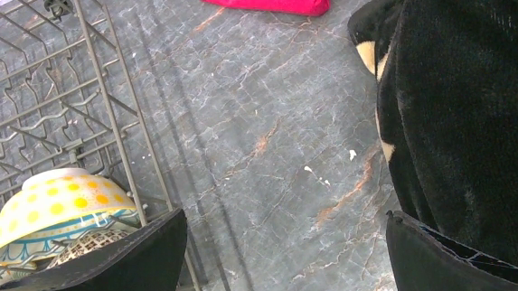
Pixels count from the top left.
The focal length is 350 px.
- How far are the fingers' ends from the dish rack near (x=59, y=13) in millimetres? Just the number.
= 439
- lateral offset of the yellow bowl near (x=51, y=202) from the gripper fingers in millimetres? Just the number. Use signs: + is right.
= -178
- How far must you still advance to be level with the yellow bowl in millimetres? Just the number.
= 75
